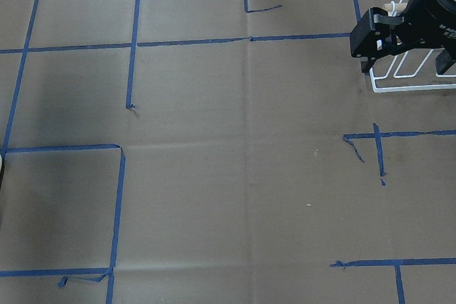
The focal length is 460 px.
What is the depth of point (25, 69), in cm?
98.4
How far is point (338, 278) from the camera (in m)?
0.771
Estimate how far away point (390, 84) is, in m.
0.915
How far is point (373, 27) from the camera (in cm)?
45.6
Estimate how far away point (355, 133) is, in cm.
87.5
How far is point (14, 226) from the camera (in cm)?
83.8
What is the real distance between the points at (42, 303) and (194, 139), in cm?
39.1
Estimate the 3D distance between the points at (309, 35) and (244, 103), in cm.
21.5
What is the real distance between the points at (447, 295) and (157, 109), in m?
0.624
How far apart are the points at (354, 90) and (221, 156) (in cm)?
29.8
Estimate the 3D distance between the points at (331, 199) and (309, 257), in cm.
11.4
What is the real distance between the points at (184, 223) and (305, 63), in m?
0.410
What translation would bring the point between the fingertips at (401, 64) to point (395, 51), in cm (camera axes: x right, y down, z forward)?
-3.0, -0.2, -6.7
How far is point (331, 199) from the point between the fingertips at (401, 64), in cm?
33.5
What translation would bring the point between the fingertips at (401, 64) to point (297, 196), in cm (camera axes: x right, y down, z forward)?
-9.0, 18.9, 27.8
